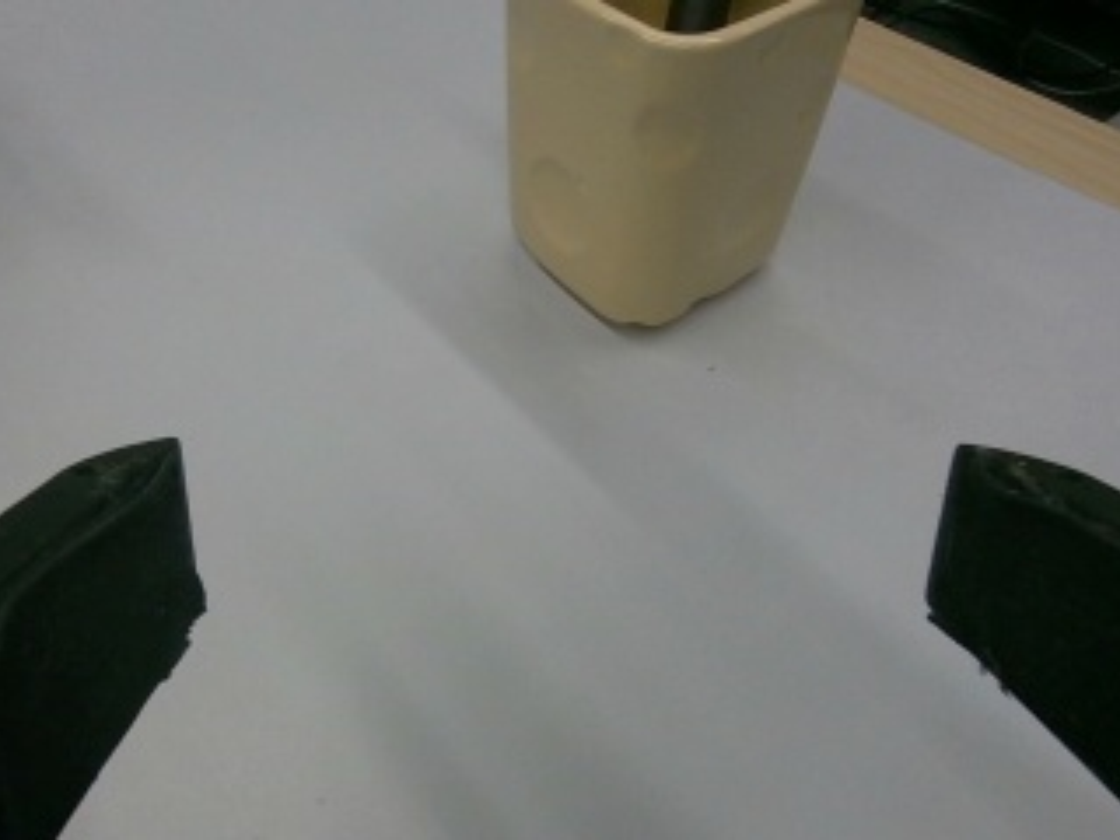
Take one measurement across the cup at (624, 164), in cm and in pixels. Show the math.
Real size ≈ 9.6 cm
Edges: (509, 164), (806, 164)
Apparent size = 806 − 509 = 297 px
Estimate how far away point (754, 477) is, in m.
0.237
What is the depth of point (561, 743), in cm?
19.5
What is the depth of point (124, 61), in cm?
39.2
